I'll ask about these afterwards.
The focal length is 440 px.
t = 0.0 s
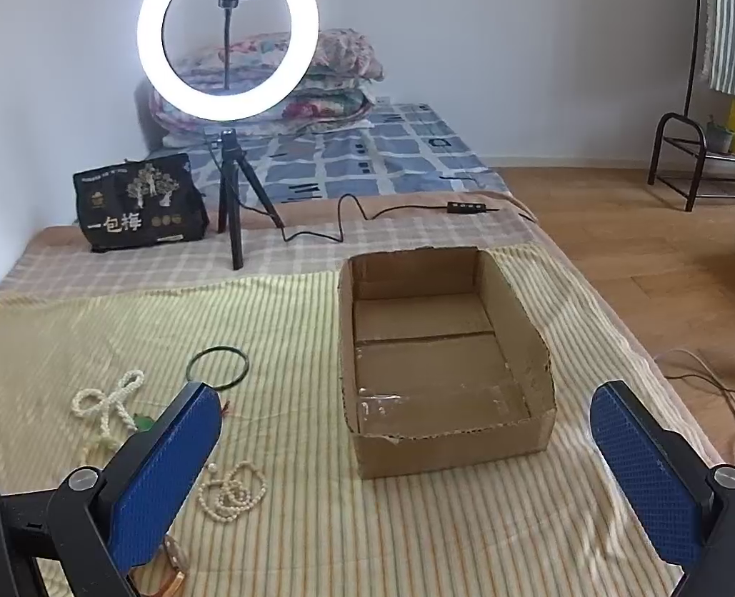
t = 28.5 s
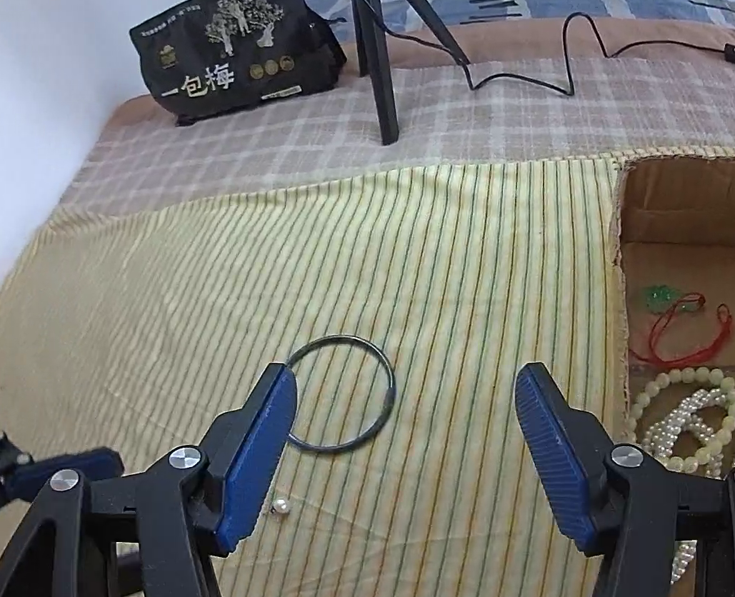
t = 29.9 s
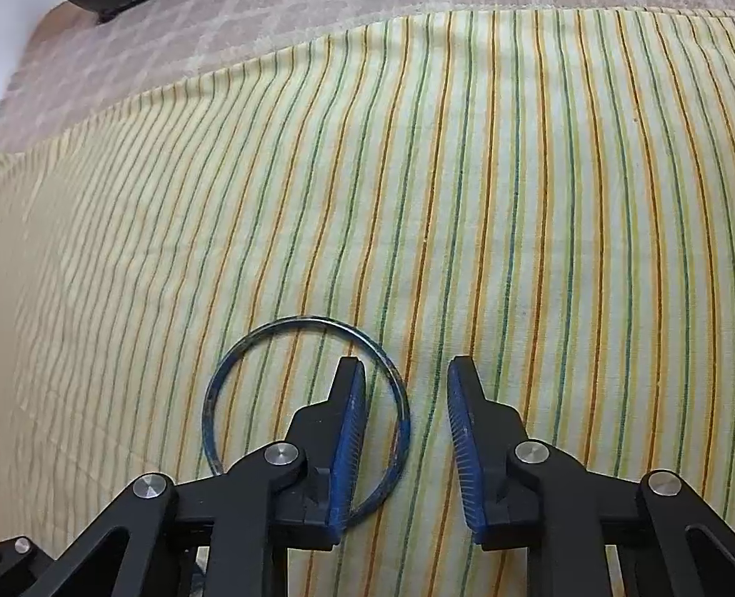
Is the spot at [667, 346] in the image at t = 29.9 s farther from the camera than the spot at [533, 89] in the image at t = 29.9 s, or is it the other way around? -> the spot at [533, 89] in the image at t = 29.9 s
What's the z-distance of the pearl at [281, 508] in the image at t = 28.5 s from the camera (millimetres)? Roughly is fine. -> 205 mm
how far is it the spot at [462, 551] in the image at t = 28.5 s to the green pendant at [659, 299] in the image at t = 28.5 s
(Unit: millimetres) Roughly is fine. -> 159 mm
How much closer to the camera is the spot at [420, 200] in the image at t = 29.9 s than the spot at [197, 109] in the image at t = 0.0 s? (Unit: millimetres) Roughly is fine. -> 409 mm
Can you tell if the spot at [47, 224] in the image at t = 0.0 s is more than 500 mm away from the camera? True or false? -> true
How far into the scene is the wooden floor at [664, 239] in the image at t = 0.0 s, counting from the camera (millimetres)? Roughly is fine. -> 1284 mm
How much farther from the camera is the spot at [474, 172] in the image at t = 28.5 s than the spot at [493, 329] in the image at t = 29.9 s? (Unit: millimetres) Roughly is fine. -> 166 mm
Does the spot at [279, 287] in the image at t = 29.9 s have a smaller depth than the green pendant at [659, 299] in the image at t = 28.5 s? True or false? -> true
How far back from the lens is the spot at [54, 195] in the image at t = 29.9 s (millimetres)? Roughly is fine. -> 223 mm
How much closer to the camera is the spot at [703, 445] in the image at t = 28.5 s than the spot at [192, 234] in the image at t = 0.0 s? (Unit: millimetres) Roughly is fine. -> 545 mm
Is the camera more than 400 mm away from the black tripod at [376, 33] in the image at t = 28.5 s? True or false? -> false
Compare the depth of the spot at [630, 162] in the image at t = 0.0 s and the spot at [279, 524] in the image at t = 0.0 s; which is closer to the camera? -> the spot at [279, 524] in the image at t = 0.0 s
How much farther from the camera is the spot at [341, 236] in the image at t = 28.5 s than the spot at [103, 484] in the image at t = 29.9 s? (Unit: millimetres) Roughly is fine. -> 145 mm
